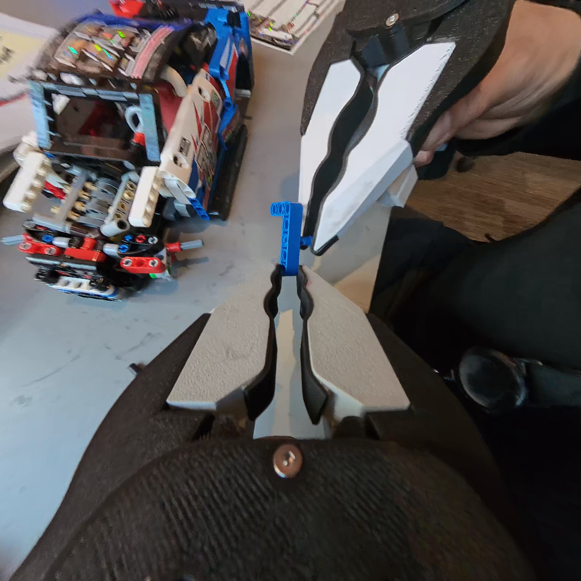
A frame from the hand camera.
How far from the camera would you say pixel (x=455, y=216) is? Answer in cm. It's 102.3 centimetres away.
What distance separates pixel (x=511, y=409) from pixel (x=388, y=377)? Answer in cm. They're about 9.6 centimetres apart.
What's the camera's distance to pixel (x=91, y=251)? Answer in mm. 150 millimetres from the camera.
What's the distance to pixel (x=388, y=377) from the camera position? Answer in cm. Maybe 7.1 centimetres.
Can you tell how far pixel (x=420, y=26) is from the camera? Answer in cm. I'd estimate 10.9 centimetres.
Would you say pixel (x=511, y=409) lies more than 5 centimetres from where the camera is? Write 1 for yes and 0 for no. 1
